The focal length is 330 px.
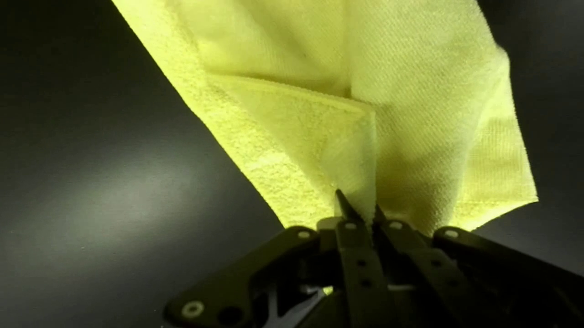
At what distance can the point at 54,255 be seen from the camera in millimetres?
273

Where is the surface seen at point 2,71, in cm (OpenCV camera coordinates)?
(-18.9, -6.1, 21.7)

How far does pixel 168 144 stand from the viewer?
0.235 metres

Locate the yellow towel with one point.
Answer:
(315, 114)

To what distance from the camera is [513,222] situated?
208 mm

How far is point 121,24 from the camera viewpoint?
0.213 m

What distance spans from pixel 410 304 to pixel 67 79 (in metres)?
0.245

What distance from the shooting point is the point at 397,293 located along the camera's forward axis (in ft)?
0.307

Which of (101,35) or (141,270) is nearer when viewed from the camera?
(101,35)

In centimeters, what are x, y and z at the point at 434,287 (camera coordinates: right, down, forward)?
(3.7, 3.2, 8.7)

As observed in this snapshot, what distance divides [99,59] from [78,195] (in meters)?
0.105

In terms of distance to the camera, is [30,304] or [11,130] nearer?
[11,130]

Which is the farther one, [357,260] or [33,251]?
[33,251]

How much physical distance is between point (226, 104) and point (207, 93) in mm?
13

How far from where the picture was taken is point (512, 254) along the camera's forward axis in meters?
0.108

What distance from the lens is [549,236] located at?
0.204 m

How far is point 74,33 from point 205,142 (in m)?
0.105

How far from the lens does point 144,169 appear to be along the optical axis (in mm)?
242
